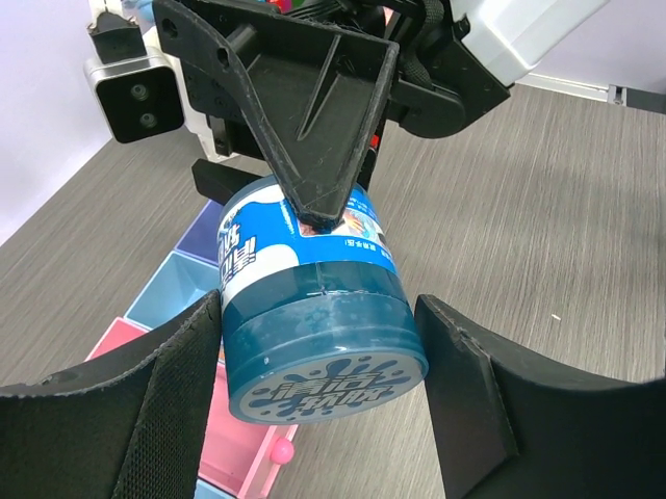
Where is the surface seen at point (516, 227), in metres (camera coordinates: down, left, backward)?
(-0.028, -0.205, -0.456)

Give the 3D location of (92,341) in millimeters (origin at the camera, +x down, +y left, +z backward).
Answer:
(91, 244, -408)

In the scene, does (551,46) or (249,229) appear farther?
(551,46)

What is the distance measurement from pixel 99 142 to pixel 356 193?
1.840 ft

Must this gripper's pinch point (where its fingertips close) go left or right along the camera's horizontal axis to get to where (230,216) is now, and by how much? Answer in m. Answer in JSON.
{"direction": "left", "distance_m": 0.033}

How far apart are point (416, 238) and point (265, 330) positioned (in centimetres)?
36.2

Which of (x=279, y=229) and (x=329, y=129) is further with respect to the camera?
(x=329, y=129)

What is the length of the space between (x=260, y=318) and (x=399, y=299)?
0.042m

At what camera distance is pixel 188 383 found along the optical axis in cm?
10.6

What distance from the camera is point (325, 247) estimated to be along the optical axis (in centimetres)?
12.2

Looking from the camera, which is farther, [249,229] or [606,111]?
[606,111]

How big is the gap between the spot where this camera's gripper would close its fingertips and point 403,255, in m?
0.306

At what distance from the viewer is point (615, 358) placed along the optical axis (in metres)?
0.372

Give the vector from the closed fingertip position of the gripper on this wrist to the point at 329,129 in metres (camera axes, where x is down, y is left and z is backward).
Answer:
(-0.063, -0.002, -0.001)

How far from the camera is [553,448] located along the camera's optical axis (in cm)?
6.3

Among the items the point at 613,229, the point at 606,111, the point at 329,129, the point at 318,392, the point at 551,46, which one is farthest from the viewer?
the point at 606,111

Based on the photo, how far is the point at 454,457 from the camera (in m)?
0.108

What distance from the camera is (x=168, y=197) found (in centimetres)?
50.8

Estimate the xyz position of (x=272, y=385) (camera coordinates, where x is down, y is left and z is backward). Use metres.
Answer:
(0.036, 0.017, -0.110)

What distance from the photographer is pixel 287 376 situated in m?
0.108

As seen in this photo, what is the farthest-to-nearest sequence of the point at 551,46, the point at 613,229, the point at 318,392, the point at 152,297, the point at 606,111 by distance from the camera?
the point at 606,111
the point at 613,229
the point at 152,297
the point at 551,46
the point at 318,392

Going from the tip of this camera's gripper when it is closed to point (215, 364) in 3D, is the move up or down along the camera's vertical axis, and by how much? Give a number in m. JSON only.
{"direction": "down", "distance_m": 0.018}

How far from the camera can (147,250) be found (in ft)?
1.529

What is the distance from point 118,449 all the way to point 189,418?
0.128 feet

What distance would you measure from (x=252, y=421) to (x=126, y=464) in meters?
0.062

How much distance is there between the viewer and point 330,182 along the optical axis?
0.135 m
